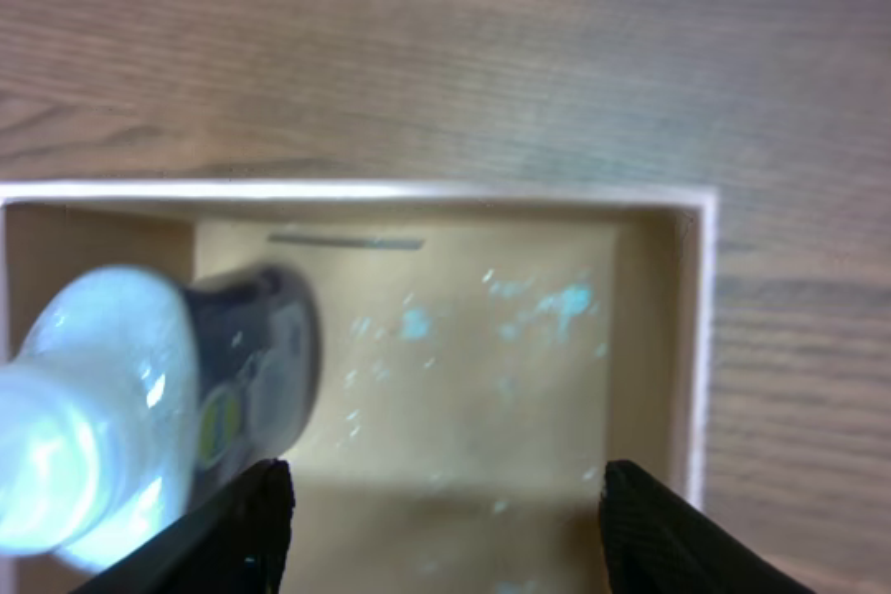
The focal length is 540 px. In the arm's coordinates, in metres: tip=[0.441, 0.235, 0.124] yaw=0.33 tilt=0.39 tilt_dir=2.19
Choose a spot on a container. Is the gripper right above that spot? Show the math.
Container: pixel (513, 297)
Spot straight below the gripper: (474, 361)
Offset right in the image: about 0.015 m
Offset up in the image: about 0.026 m
Image right, in the arm's axes = (cos(yaw), sin(yaw)) = (cos(0.33), sin(0.33)) = (0.946, 0.324)
Image up, in the arm's axes = (-sin(yaw), cos(yaw)) = (-0.324, 0.946)
Move = offset right * image right + offset up * image up = 0.015 * (0.946, 0.324) + 0.026 * (-0.324, 0.946) = (0.006, 0.029) m
Target = tip + move = (0.441, 0.235) + (0.006, 0.029) = (0.447, 0.264) m
Distance to move = sqrt(0.006^2 + 0.029^2) = 0.030 m
Lined up (within 0.02 m)? 0.030 >= 0.02, so no
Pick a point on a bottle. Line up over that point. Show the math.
Bottle: pixel (88, 439)
Spot straight below the gripper: (474, 361)
Offset right in the image: about -0.068 m
Offset up in the image: about 0.005 m (as if seen from straight overhead; perspective puts the point's pixel below the landing spot)
Image right, in the arm's axes = (cos(yaw), sin(yaw)) = (cos(0.33), sin(0.33)) = (0.946, 0.324)
Image up, in the arm's axes = (-sin(yaw), cos(yaw)) = (-0.324, 0.946)
Move = offset right * image right + offset up * image up = -0.068 * (0.946, 0.324) + 0.005 * (-0.324, 0.946) = (-0.066, -0.017) m
Target = tip + move = (0.441, 0.235) + (-0.066, -0.017) = (0.375, 0.218) m
Distance to move = sqrt((-0.066)^2 + (-0.017)^2) = 0.068 m
Already lined up (within 0.02 m)? 0.068 >= 0.02, so no
